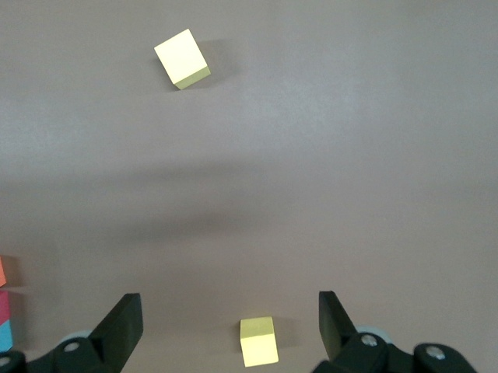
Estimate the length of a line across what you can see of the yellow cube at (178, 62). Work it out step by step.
Physical span ≈ 5.8 cm
Edges: (166, 69), (199, 51)
Span in pixels = √((199 - 166)² + (69 - 51)²) = 38 px
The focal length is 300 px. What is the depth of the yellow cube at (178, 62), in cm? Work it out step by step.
Distance from the camera = focal length · physical span / span in pixels = 300 · 5.8 / 38 = 45.8 cm
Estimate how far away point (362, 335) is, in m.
0.108
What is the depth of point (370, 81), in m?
0.523
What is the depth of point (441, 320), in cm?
60.2
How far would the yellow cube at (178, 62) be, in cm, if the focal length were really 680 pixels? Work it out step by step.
Distance from the camera = focal length · physical span / span in pixels = 680 · 5.8 / 38 = 103.8 cm
